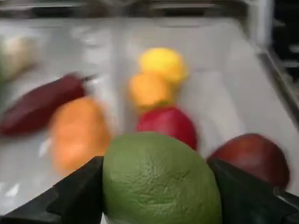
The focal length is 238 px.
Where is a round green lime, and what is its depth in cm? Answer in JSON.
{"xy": [160, 193], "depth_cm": 8.2}
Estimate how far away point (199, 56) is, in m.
0.386
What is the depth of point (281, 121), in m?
0.310
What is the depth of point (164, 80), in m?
0.279
